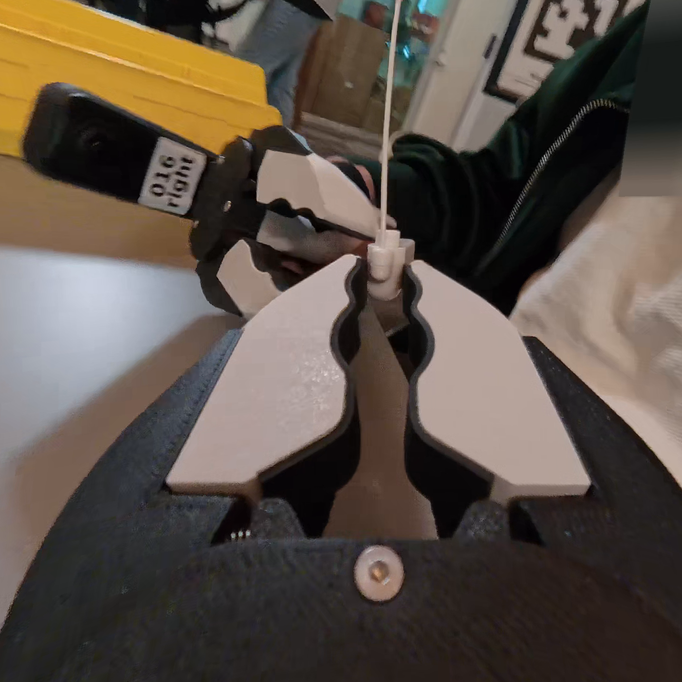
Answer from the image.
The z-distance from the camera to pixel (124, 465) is 74 millimetres.
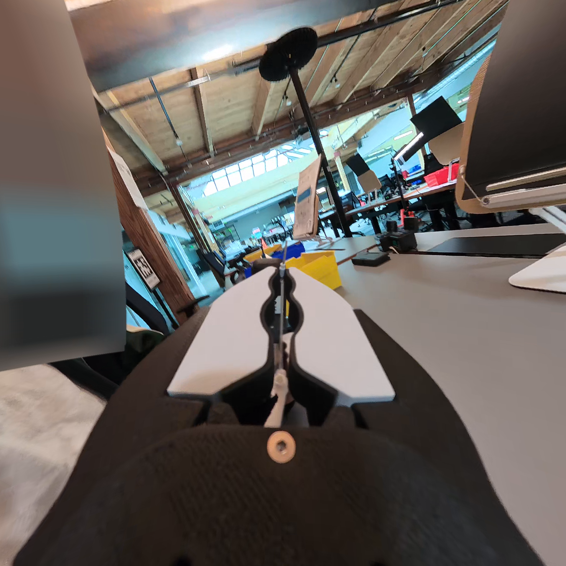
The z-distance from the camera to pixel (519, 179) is 297 millimetres.
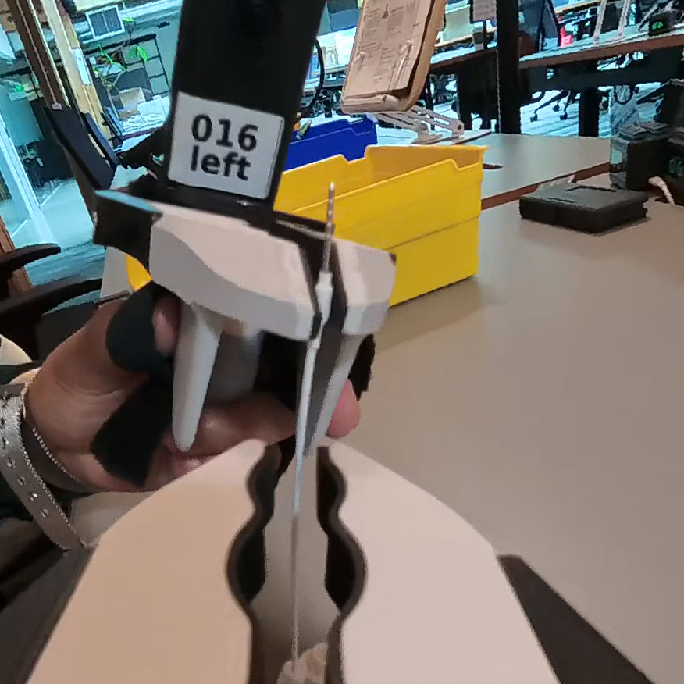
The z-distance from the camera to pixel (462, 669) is 71 millimetres.
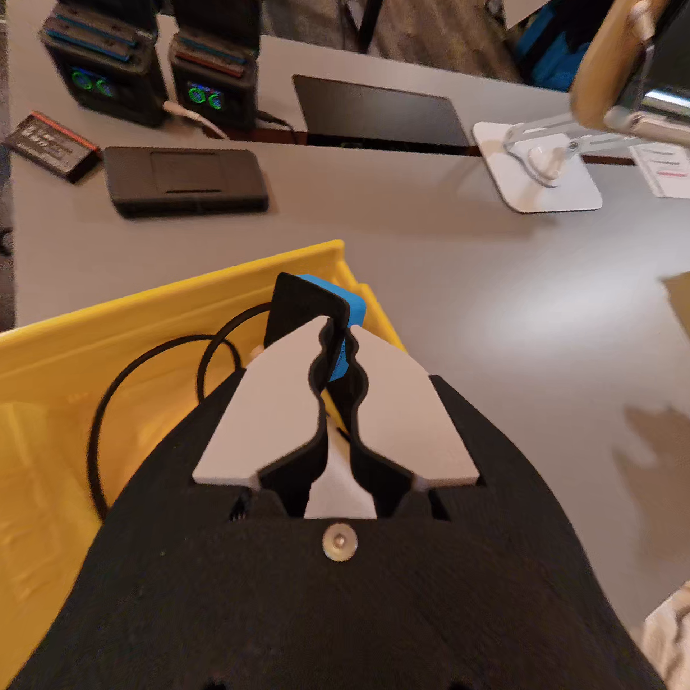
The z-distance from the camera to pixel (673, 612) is 340 millimetres.
